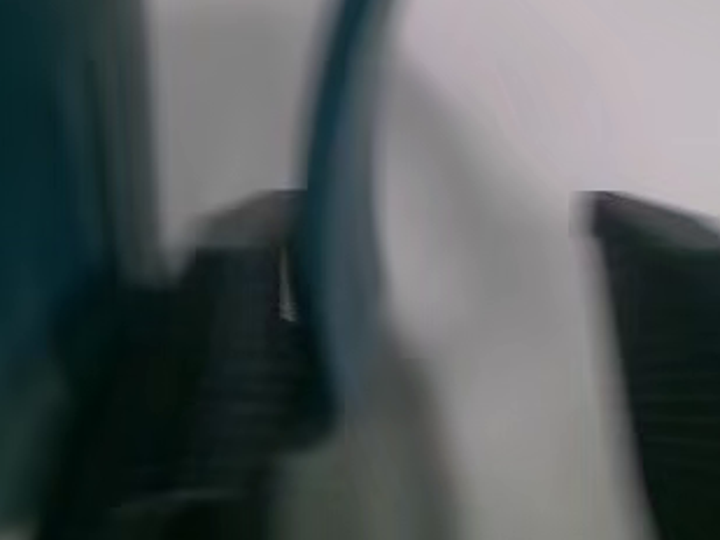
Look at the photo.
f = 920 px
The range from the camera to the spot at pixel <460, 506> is 113 mm.
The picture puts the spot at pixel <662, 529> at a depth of 84 mm.
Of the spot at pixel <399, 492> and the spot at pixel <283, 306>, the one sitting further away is the spot at pixel <399, 492>.
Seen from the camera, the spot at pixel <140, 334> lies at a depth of 69 mm.
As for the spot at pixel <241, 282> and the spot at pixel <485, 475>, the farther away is the spot at pixel <485, 475>.
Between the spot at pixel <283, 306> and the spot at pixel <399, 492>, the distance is 44 mm.
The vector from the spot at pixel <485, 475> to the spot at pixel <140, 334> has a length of 60 mm.
